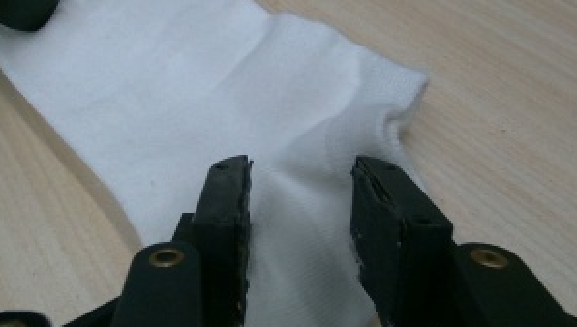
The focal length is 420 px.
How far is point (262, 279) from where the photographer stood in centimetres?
9.2

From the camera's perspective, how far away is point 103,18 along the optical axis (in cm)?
14.2

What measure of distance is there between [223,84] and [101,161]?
0.136 ft

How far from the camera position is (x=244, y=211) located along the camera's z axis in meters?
0.080

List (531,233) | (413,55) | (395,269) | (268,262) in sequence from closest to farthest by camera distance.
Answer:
(395,269) < (268,262) < (531,233) < (413,55)

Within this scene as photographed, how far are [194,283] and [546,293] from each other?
0.164ft

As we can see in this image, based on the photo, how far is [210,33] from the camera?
5.37 inches

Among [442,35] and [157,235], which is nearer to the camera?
[157,235]

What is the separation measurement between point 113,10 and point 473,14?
127 millimetres

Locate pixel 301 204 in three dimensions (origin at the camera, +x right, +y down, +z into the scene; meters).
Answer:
(0.003, 0.009, 0.097)

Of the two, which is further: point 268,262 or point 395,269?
point 268,262

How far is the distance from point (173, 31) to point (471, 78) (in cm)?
9.9

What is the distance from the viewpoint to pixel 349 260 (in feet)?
0.305

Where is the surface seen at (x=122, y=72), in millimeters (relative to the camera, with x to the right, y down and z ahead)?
(-53, -29, 131)

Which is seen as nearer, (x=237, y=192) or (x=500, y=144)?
(x=237, y=192)

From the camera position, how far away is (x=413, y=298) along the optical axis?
7.1 cm

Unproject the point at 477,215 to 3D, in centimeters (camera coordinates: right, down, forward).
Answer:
(5.2, 1.4, 11.9)

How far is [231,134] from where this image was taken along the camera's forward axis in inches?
4.47

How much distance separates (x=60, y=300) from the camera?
111mm

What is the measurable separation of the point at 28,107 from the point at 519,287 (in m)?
0.150

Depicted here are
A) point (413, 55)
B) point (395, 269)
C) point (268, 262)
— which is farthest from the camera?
point (413, 55)

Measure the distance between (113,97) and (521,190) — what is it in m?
0.123

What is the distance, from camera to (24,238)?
0.120 metres
